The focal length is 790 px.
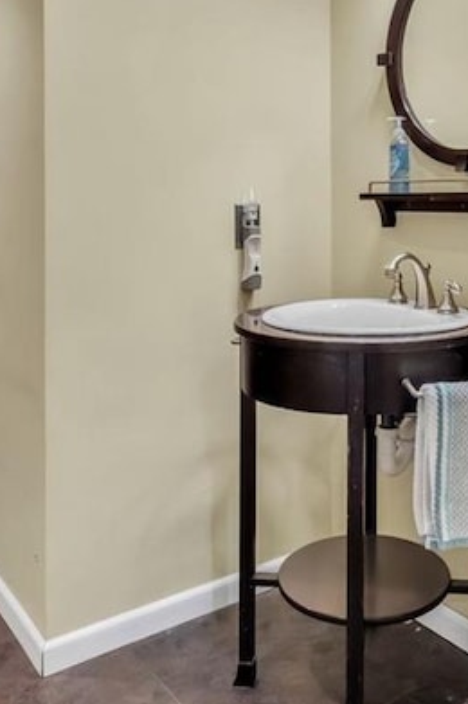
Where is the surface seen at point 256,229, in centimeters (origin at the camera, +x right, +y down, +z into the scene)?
(7, -37, 234)

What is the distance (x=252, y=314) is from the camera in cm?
212

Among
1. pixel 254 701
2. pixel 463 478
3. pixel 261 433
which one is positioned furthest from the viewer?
pixel 261 433

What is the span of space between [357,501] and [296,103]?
1.27 meters

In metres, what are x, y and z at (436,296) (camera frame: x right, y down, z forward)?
(0.57, -0.16, 2.16)

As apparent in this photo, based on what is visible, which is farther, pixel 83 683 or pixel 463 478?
pixel 83 683

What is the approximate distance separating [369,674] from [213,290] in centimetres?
109

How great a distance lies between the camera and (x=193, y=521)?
8.06 feet

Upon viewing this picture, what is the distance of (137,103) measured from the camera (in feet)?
7.01

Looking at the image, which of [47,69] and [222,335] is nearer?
[47,69]

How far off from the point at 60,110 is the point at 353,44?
3.03ft

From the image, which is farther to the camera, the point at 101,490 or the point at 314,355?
the point at 101,490

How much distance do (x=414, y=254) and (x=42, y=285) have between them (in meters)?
1.01

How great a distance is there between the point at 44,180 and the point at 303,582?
3.97 ft

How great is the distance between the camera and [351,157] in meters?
2.41

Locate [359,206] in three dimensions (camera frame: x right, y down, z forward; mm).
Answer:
(391, -459, 2408)

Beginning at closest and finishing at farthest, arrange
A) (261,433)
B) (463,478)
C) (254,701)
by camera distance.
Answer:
(463,478)
(254,701)
(261,433)

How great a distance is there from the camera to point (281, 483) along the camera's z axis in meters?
2.61

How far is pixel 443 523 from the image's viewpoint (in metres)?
1.72

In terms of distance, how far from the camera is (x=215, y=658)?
232 centimetres

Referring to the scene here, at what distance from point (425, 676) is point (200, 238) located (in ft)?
4.26

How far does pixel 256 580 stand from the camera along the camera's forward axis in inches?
86.0

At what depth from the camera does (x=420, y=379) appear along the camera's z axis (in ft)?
5.73
